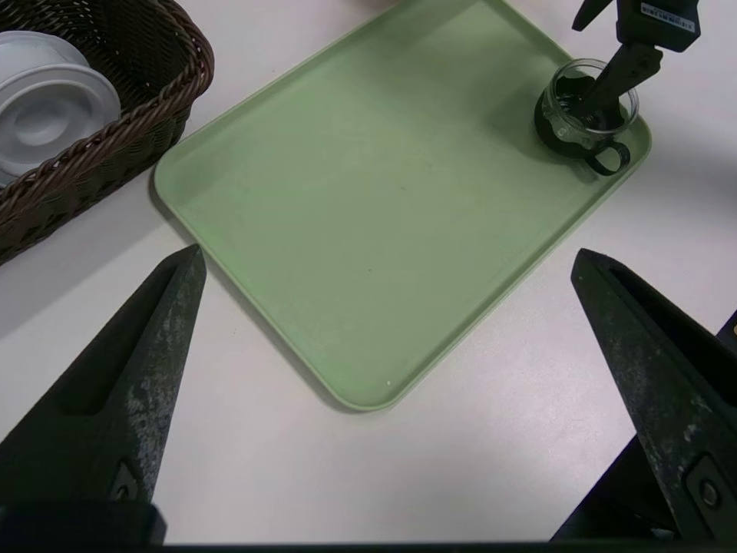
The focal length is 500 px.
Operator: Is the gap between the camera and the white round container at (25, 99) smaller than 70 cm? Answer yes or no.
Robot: yes
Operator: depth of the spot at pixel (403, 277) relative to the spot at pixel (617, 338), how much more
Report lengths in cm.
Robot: approximately 28.9 cm
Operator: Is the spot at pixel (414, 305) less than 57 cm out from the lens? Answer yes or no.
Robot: yes
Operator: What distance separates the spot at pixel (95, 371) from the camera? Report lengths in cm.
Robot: approximately 8.0 cm
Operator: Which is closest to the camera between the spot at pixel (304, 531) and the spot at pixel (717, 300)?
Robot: the spot at pixel (304, 531)
